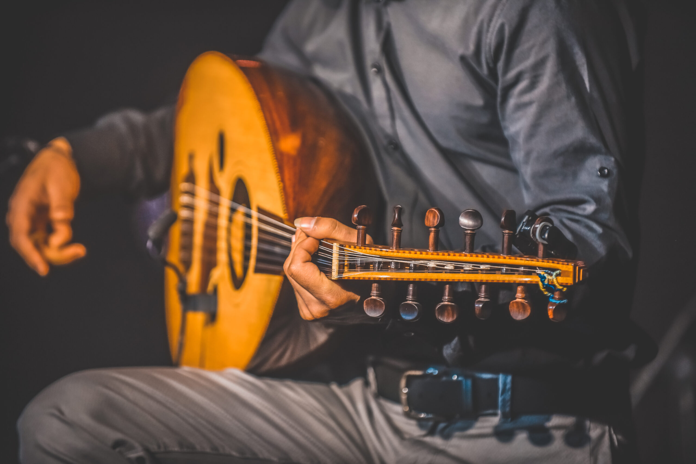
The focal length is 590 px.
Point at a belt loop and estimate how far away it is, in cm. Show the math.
Location: (505, 396)
Edge pixels: (505, 373), (505, 421)
Span in pixels = 421 - 373 = 48 px
True span: about 4.8 cm
Depth = focal length * true span / span in pixels = 590 * 4.8 / 48 = 59.0 cm
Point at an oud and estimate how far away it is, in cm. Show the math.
Location: (290, 177)
Edge pixels: (172, 177), (562, 292)
Span in pixels = sqrt((562 - 172)^2 + (292 - 177)^2) = 407 px
True span: about 43.7 cm
Depth = focal length * true span / span in pixels = 590 * 43.7 / 407 = 63.3 cm
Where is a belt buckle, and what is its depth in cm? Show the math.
Location: (406, 395)
Edge pixels: (408, 370), (419, 419)
Span in pixels = sqrt((419 - 408)^2 + (419 - 370)^2) = 50 px
True span: about 5.4 cm
Depth = focal length * true span / span in pixels = 590 * 5.4 / 50 = 63.7 cm
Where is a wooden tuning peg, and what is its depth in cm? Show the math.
Location: (508, 230)
Edge pixels: (506, 255), (509, 210)
Span in pixels = sqrt((509 - 506)^2 + (255 - 210)^2) = 45 px
True span: about 3.6 cm
Depth = focal length * true span / span in pixels = 590 * 3.6 / 45 = 47.2 cm
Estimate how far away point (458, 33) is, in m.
0.626
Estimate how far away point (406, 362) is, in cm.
64.9
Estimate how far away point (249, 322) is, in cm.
64.2
